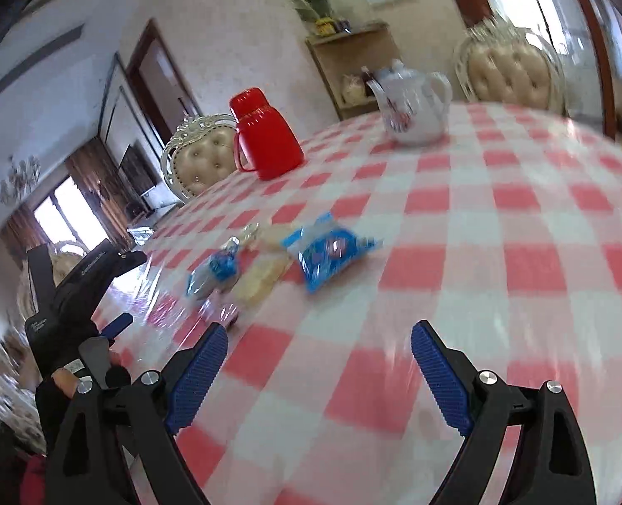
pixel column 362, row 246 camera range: 23.1 cm
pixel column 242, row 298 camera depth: 25.8 cm
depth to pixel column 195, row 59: 122.7 cm
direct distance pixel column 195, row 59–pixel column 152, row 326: 175.6 cm
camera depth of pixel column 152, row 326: 31.7 cm
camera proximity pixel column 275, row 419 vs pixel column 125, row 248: pixel column 275, row 419
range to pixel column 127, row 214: 408.0 cm
